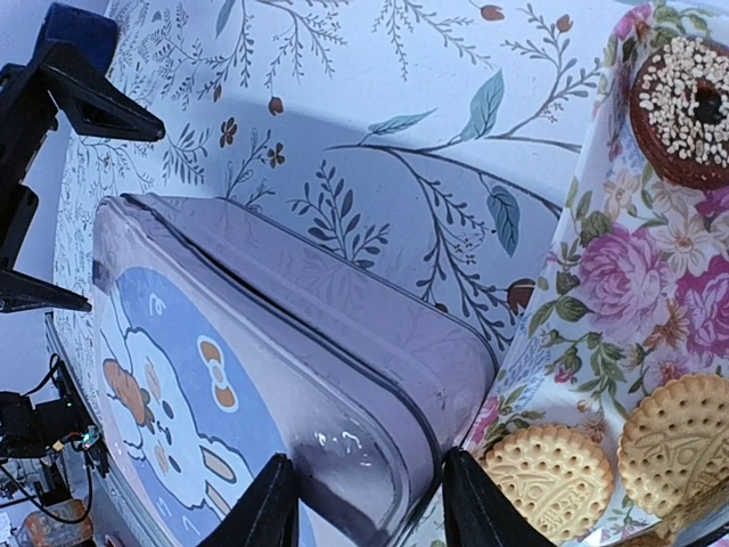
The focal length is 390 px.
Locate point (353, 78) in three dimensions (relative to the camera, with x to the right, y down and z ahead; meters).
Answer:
(-0.005, -0.082, 0.152)

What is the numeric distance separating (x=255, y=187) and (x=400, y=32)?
102 millimetres

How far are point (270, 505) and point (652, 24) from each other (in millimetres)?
161

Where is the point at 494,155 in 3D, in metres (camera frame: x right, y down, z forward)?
(0.044, -0.039, 0.124)

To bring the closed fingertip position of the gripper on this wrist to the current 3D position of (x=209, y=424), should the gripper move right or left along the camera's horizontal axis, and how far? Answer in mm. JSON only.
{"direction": "left", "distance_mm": 54}

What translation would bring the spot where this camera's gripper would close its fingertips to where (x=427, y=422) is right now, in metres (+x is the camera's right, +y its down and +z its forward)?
(0.013, -0.018, -0.011)

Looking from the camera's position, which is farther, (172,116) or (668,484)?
(172,116)

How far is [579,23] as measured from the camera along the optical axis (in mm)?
101

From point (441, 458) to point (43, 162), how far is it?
2.094 feet

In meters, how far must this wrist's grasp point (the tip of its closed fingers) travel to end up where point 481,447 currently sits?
0.05

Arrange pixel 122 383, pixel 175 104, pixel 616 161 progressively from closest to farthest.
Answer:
1. pixel 616 161
2. pixel 122 383
3. pixel 175 104

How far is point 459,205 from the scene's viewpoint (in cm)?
13.2

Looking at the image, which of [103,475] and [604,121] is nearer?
[604,121]

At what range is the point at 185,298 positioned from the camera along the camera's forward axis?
0.11m

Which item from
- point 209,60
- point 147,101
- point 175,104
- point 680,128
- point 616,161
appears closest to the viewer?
point 680,128

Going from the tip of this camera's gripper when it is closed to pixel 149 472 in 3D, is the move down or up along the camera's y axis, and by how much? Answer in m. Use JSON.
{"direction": "down", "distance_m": 0.054}

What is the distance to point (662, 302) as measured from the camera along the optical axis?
94 mm

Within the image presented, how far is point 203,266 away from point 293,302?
34 mm

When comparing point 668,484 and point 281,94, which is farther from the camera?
point 281,94

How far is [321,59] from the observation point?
0.16 meters

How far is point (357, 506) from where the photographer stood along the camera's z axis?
3.14 inches

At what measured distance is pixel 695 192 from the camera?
3.38 inches

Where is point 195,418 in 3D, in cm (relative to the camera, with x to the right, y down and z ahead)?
(-6.0, 5.2, 12.2)

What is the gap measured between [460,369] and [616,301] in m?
0.05

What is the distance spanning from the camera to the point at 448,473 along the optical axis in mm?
86

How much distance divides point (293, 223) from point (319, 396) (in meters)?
0.11

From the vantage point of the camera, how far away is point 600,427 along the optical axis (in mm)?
104
